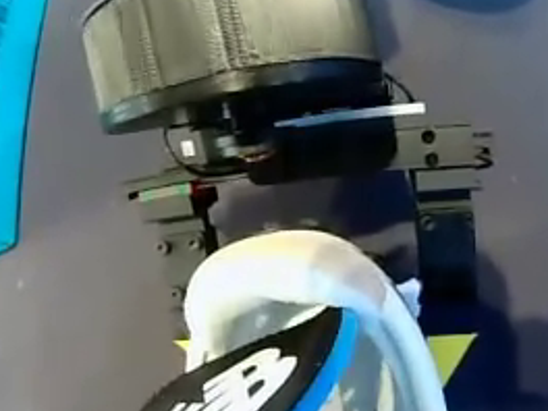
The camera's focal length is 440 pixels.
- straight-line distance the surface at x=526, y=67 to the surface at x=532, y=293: 5.1 inches.
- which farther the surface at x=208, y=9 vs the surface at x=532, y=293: The surface at x=532, y=293.
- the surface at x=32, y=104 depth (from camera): 13.9 inches.
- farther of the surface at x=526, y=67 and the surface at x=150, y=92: The surface at x=526, y=67.
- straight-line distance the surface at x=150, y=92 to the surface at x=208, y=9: 0.7 inches.
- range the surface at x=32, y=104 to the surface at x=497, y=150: 14.4 inches.
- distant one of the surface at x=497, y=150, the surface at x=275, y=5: The surface at x=497, y=150.
